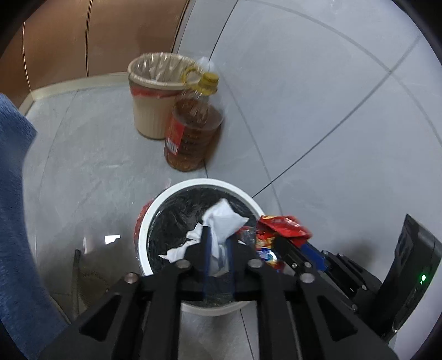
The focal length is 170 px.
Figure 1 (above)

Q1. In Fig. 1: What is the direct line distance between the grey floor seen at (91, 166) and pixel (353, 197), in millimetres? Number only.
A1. 718

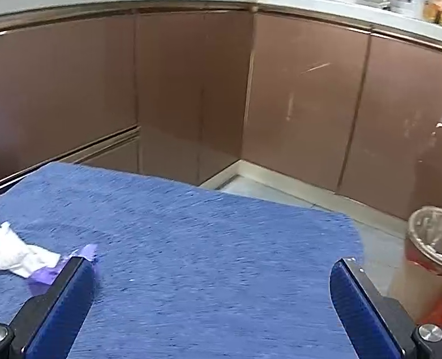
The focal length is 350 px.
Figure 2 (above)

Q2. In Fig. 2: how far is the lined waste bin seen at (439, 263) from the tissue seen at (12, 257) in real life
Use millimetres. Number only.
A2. 907

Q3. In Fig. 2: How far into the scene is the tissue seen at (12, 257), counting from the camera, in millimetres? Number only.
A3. 384

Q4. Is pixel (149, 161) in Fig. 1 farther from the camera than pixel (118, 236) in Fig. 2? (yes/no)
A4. Yes

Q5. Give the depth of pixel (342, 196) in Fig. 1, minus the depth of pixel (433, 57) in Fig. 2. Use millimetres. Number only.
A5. -734

